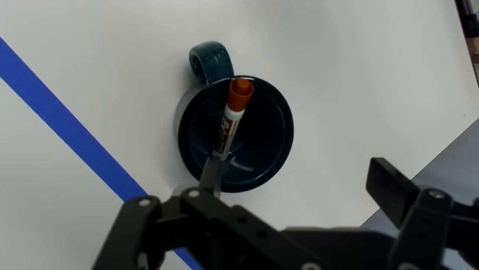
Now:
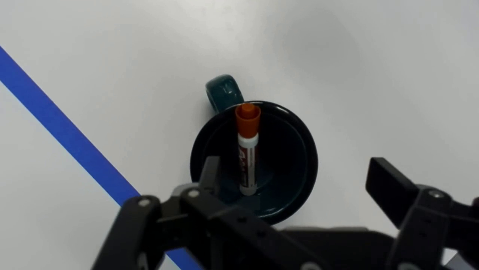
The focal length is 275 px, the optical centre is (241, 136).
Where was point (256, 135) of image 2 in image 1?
[243, 109]
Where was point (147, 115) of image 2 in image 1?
[121, 71]
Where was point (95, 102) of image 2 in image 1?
[61, 49]
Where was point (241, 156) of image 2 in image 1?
[224, 126]
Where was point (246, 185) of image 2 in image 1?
[221, 151]
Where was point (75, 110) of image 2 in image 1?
[35, 55]
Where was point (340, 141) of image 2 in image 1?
[305, 116]
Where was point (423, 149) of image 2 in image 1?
[369, 129]
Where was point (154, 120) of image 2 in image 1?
[129, 78]
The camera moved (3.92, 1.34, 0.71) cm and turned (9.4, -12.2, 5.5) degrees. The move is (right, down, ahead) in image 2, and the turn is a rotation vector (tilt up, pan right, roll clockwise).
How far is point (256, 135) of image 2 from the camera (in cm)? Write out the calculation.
Match in image 1: (243, 109)
Lens distortion: small
Without the rotation = (243, 109) rotated by (-9.4, 12.2, -5.5) degrees = (302, 151)
Shift in x = 302 - 256 = 46 px
Pixels from centre = 302 - 241 = 61 px
Depth = (focal length * move right - pixels from centre * move ahead) / shift = (275 * 3.92 - 61 * 0.71) / 46 = (1078 - 43.31) / 46 = 1034.69 / 46 = 22.5 cm
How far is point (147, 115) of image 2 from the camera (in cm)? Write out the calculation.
Match in image 1: (121, 71)
Lens distortion: small
Without the rotation = (121, 71) rotated by (-9.4, 12.2, -5.5) degrees = (184, 128)
Shift in x = 184 - 147 = 37 px
Pixels from centre = 184 - 241 = -57 px
Depth = (focal length * move right - pixels from centre * move ahead) / shift = (275 * 3.92 - (-57) * 0.71) / 37 = (1078 - (-40.47)) / 37 = 1118.47 / 37 = 30.2 cm
